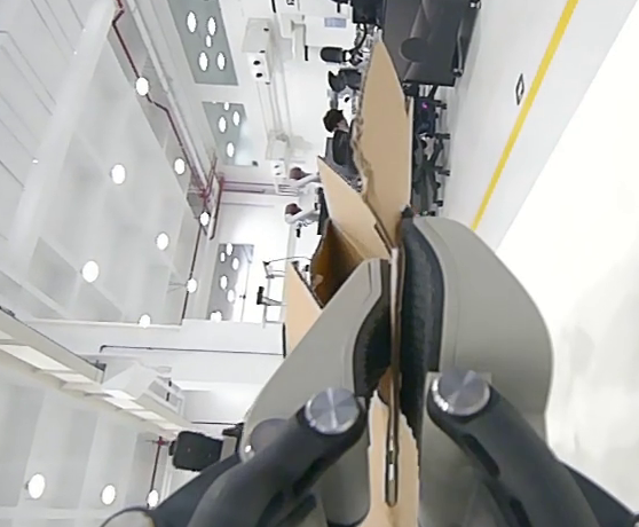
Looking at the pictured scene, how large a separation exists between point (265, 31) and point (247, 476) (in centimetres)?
733.5

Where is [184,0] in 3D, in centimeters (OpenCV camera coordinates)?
(-172.3, -334.8, 717.5)

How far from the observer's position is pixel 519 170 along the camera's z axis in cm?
237.5

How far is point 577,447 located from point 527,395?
37.9cm

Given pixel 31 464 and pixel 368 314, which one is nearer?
pixel 368 314

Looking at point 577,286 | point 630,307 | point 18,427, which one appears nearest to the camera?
point 630,307

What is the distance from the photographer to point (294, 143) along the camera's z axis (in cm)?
727.1

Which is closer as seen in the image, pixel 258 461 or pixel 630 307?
pixel 258 461

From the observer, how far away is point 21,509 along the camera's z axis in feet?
18.454

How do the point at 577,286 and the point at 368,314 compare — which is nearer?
the point at 368,314

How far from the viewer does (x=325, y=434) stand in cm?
8.3

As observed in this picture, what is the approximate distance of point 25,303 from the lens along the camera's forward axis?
5612mm

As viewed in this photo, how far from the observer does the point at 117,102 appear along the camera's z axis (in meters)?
7.007

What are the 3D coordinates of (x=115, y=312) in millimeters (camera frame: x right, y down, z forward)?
(-2460, 574, 7072)

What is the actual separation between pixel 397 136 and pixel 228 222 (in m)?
7.712

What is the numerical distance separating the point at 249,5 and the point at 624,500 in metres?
7.486

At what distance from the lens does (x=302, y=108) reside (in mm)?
7016

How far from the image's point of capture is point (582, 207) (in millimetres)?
410

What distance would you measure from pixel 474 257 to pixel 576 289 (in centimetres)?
36.5

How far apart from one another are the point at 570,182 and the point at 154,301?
24.837 feet

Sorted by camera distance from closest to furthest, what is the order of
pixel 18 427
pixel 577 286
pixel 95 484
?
pixel 577 286, pixel 18 427, pixel 95 484

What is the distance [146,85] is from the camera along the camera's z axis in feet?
24.361

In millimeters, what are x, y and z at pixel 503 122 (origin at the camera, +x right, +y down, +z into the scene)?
(896, -714, 2606)
